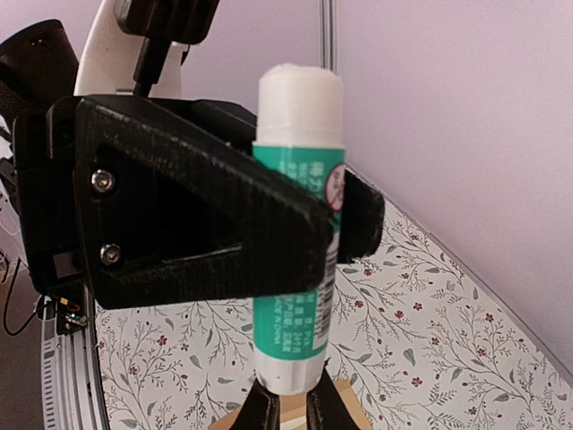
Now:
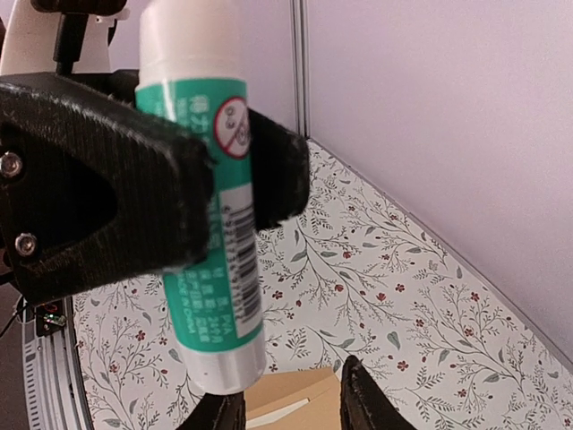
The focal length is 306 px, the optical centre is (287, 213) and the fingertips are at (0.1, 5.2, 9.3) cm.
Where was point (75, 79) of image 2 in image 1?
[170, 109]
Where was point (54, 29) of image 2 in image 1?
[136, 50]
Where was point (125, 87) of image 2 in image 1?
[219, 123]
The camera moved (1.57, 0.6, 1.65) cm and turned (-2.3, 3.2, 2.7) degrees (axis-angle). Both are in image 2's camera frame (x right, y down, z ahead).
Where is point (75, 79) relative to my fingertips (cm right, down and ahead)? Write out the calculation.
Match in image 1: (170, 109)
Lens distortion: too large to triangulate
Estimated depth ≈ 7.4 cm
Right of the camera ≈ -6.7 cm
Down from the camera ≈ -4.2 cm
From the fingertips = (right, down, depth) − fingertips = (-6.7, -4.2, 7.4) − (0.1, 5.2, 9.3) = (-6.8, -9.4, -1.9) cm
Between the fingers? no
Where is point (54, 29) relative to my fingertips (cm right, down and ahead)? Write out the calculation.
Match in image 1: (136, 50)
Lens distortion: too large to triangulate
Estimated depth ≈ 7.4 cm
Right of the camera ≈ -8.5 cm
Down from the camera ≈ -6.7 cm
From the fingertips = (right, down, depth) − fingertips = (-8.5, -6.7, 7.4) − (0.1, 5.2, 9.3) = (-8.6, -11.9, -1.9) cm
Between the fingers? no
